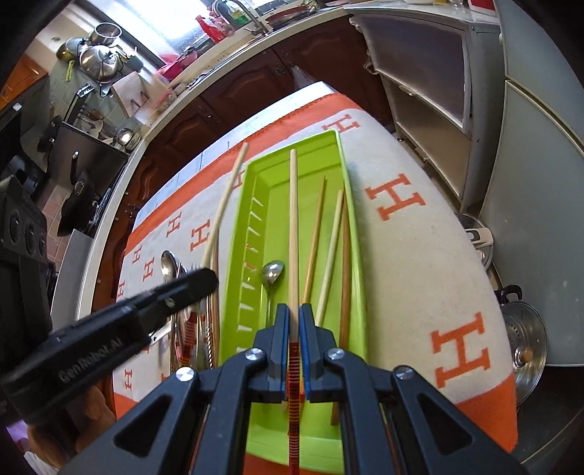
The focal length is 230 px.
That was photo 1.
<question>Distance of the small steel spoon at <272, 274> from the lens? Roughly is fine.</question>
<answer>Around 9 inches.</answer>
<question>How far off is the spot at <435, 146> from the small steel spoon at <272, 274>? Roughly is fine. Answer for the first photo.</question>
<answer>32 inches or so.</answer>
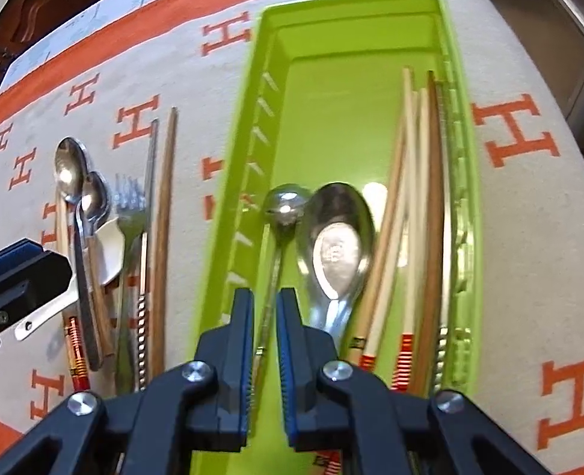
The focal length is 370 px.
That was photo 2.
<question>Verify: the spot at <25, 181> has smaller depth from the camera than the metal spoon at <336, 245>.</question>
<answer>No</answer>
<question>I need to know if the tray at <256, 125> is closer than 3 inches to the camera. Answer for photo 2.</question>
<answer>No</answer>
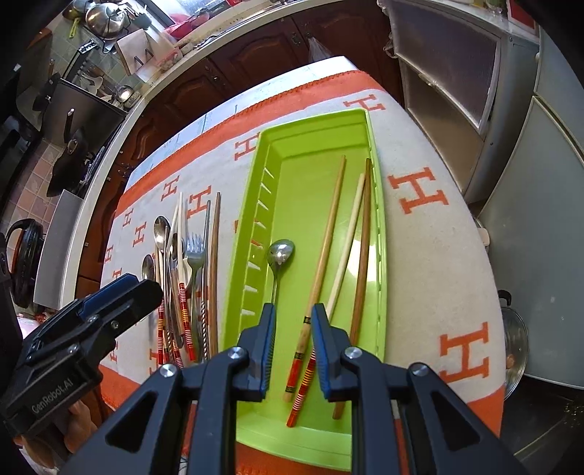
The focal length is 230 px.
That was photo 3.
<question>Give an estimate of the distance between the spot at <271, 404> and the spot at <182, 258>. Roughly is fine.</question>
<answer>8 inches</answer>
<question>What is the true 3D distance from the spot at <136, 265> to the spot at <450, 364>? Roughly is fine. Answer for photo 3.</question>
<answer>Roughly 18 inches.</answer>
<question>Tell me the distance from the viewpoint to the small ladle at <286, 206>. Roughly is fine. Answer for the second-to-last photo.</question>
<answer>The camera is 8 inches from the small ladle at <286, 206>.</answer>
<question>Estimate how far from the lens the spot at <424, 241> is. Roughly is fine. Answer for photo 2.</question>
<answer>Around 7 inches.</answer>
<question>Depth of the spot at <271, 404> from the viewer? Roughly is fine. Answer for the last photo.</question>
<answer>I'd estimate 7 inches.</answer>
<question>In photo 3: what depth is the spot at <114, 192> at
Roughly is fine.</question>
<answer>Looks like 21 inches.</answer>
